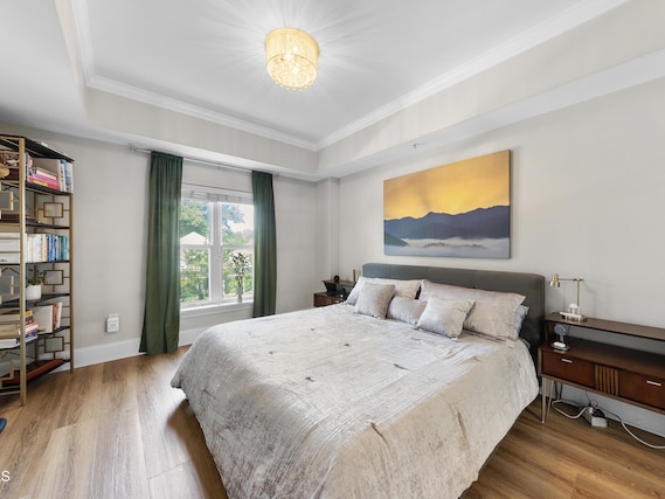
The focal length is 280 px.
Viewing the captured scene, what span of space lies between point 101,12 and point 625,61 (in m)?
3.31

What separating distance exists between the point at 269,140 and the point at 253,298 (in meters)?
2.25

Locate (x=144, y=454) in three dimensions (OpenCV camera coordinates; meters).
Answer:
(-1.16, 1.27, 1.80)

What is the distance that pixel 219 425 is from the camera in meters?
1.63

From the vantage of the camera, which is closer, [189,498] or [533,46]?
[189,498]

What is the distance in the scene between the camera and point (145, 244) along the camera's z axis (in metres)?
3.45

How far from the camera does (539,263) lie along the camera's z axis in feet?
7.77

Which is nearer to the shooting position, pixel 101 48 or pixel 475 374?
pixel 475 374

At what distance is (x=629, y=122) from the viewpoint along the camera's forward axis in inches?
75.4

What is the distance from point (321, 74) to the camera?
2465 mm

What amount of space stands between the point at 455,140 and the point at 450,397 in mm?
2556

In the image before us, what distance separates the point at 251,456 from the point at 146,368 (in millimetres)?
2359

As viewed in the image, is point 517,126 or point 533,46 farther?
point 517,126

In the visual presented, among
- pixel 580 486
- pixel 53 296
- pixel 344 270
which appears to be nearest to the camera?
pixel 580 486

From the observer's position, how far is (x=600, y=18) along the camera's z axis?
5.49 ft

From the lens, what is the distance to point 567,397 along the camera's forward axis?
2.21 metres

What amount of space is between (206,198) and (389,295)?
273 centimetres

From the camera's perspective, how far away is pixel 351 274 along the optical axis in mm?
4333

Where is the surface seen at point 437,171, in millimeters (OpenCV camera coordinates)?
(1184, -873, 3055)

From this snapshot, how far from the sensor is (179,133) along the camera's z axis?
10.2ft

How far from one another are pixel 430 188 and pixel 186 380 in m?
2.99

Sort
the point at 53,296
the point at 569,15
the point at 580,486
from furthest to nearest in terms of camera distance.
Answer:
the point at 53,296, the point at 569,15, the point at 580,486

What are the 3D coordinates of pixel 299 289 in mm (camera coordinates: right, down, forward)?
(-519, 656, 4651)
